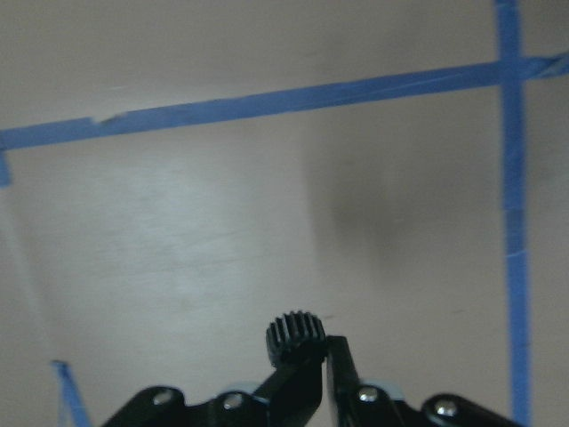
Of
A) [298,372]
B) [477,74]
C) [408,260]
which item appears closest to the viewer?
[298,372]

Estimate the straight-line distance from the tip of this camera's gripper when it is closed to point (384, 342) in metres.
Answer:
0.069

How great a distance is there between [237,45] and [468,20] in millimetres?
99

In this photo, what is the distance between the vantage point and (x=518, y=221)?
0.638 ft

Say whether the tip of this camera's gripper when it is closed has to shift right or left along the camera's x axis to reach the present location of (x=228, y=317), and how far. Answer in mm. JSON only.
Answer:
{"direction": "left", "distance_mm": 42}

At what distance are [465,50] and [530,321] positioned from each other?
0.445 ft

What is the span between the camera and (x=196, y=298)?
21.7 cm

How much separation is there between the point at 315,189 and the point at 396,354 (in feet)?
0.322

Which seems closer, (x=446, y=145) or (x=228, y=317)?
(x=446, y=145)

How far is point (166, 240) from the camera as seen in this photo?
210 mm

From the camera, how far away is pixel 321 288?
210 mm

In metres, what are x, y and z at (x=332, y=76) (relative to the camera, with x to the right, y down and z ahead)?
(0.021, -0.061, 0.184)

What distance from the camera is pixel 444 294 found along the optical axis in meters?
0.206

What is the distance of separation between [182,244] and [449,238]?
13.1 cm

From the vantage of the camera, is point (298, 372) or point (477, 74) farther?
point (477, 74)

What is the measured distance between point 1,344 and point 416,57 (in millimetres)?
266

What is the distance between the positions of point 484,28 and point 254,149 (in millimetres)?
112

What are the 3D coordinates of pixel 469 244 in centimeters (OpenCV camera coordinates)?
(8.8, 1.5, 19.9)

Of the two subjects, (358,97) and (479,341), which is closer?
(358,97)

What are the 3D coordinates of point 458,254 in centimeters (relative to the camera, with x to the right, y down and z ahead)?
(8.3, 2.0, 20.1)

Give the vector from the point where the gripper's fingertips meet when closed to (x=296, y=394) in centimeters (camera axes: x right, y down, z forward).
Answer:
(-0.9, -0.6, -4.2)

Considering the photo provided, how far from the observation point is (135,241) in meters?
0.211

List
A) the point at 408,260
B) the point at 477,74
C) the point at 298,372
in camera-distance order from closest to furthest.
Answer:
the point at 298,372 → the point at 477,74 → the point at 408,260

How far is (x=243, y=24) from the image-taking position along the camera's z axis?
0.594 feet

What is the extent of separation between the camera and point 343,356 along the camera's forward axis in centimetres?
14.0

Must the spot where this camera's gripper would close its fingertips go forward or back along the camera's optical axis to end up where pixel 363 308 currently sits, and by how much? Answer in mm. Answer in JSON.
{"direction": "forward", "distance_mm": 51}

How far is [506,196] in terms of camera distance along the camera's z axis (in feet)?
0.630
